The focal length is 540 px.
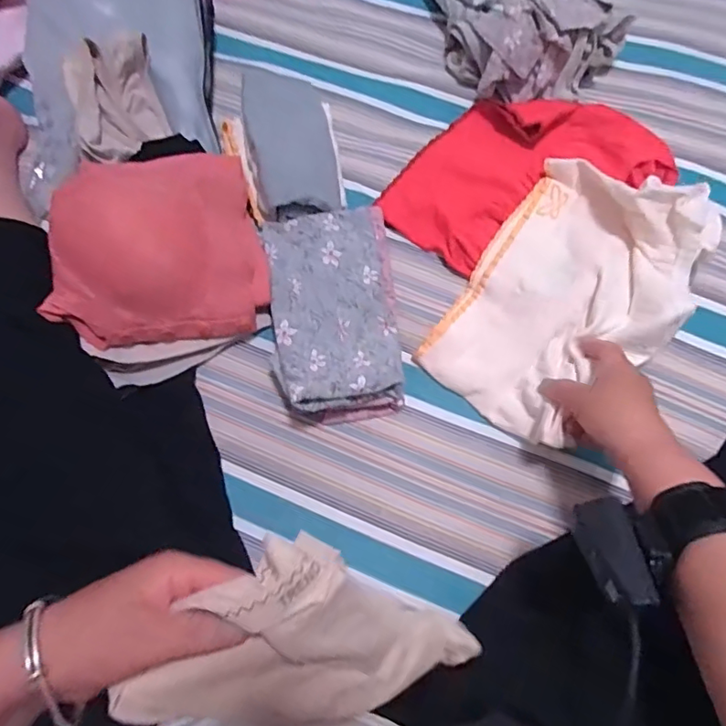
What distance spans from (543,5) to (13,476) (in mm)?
703

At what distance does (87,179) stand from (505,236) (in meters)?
0.400

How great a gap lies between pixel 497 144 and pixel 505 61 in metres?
0.092

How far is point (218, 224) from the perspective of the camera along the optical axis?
0.507 meters

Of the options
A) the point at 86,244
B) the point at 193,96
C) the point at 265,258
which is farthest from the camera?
the point at 193,96

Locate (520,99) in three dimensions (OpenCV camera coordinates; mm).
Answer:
(186, -311, 637)

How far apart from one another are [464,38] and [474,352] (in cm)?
38.6

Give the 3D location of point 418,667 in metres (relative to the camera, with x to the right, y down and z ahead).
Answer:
(0.040, 0.219, 0.388)

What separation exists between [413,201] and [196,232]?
0.755 feet

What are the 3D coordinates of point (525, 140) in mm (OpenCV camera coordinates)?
(185, -253, 614)

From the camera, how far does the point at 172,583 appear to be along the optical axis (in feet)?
0.970

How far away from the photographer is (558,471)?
1.605ft

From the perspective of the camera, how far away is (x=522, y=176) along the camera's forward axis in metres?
0.593

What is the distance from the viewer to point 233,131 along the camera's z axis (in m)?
0.612

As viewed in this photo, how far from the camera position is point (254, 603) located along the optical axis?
26.2cm

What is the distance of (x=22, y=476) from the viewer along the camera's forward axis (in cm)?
45.5

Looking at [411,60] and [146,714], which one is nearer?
[146,714]

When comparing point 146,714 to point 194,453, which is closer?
point 146,714

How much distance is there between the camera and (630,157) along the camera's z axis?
1.968 ft

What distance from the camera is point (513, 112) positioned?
0.617 m

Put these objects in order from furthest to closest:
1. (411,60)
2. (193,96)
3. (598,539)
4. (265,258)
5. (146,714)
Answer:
(411,60)
(193,96)
(265,258)
(598,539)
(146,714)

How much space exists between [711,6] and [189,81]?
2.427 feet

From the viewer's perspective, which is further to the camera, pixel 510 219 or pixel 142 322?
pixel 510 219
